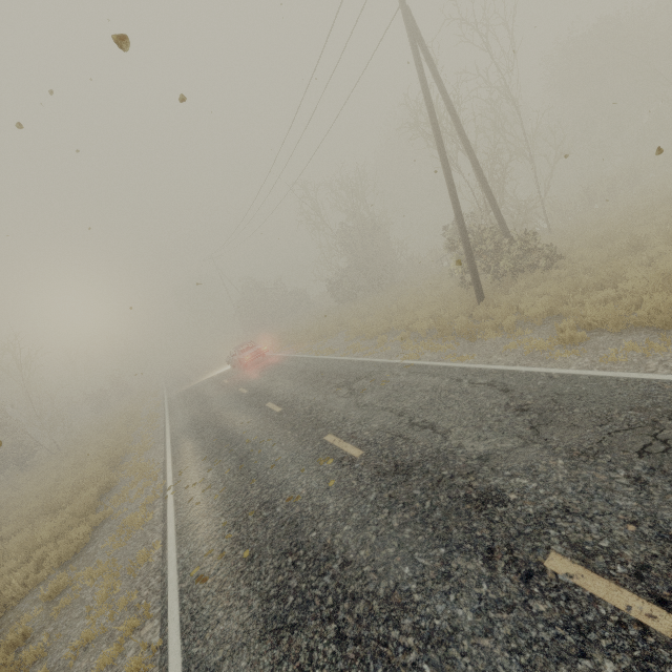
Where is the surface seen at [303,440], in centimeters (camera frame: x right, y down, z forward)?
(-76, 248, 797)

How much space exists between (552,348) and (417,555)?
5.66m

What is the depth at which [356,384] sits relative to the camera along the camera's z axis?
10.0m

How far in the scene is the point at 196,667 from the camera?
3893 millimetres

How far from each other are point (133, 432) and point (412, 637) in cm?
2096

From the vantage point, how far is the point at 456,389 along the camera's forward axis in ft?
23.6

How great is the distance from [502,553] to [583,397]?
3.06 meters

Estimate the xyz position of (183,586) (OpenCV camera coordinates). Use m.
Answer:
(-2.40, 3.93, 5.28)

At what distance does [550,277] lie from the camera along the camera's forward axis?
11547mm

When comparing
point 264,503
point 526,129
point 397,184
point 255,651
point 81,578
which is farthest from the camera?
point 397,184

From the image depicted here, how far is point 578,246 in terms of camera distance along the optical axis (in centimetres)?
1460

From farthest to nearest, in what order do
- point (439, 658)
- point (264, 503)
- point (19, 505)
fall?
point (19, 505), point (264, 503), point (439, 658)

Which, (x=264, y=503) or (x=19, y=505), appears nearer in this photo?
(x=264, y=503)

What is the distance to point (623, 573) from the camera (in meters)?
2.85

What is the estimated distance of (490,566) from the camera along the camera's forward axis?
339cm

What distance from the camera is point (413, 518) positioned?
14.4 feet

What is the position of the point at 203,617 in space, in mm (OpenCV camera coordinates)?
(-1782, 3782, 4508)

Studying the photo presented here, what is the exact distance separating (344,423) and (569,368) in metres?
4.71

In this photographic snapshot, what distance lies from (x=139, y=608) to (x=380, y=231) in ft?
87.3

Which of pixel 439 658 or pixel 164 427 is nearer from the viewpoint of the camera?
pixel 439 658

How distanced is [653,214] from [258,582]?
58.7 feet

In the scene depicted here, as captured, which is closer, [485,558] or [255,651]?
[485,558]
